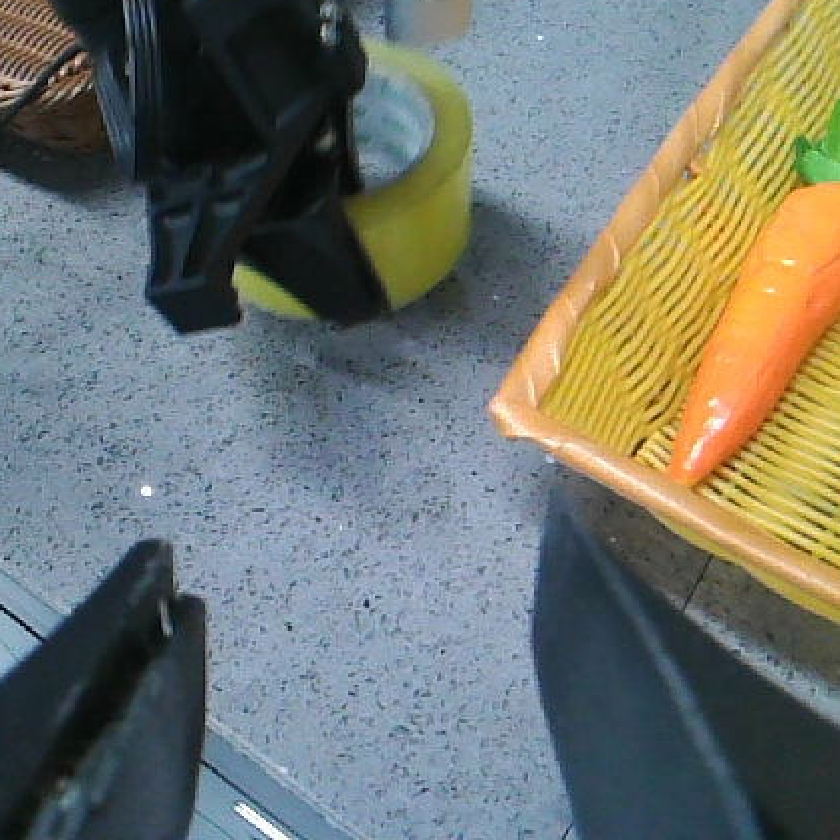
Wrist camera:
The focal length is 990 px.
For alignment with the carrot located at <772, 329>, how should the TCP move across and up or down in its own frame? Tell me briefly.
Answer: You'd move 14.3 cm right and 4.8 cm down.
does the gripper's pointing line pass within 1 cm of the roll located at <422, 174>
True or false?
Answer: False.
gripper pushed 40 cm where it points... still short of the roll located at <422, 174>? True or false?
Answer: False.
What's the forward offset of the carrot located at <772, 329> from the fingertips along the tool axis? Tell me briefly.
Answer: That'd be 22.5 cm.
